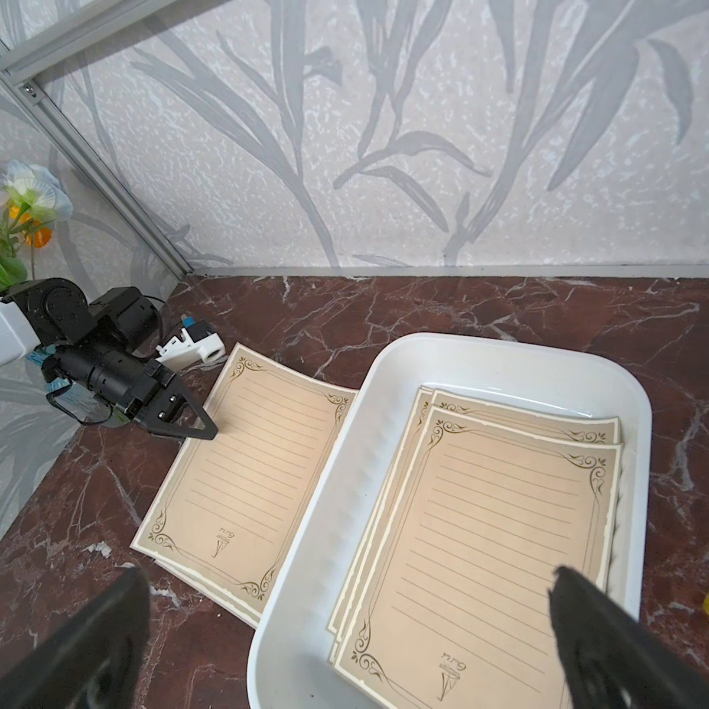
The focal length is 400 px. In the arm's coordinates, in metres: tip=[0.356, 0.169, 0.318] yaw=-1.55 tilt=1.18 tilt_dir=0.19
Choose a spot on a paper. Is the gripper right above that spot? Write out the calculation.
Paper: pixel (216, 533)
Spot straight below the gripper: (491, 669)
Offset right in the image ~ -0.292 m
Offset up in the image ~ 0.128 m
Image right, in the arm's axes = (cos(yaw), sin(yaw)) = (cos(-1.55), sin(-1.55)) = (0.021, -1.000)
Image up, in the arm's axes = (-sin(yaw), cos(yaw)) = (1.000, 0.021)
Move = offset right * image right + offset up * image up = -0.292 * (0.021, -1.000) + 0.128 * (1.000, 0.021) = (0.122, 0.295) m
Goal = tip + move = (0.356, 0.169) + (0.122, 0.295) = (0.478, 0.464) m
Distance to move = sqrt(0.122**2 + 0.295**2) = 0.319 m
Lined up (within 0.02 m)? 0.319 >= 0.02, so no
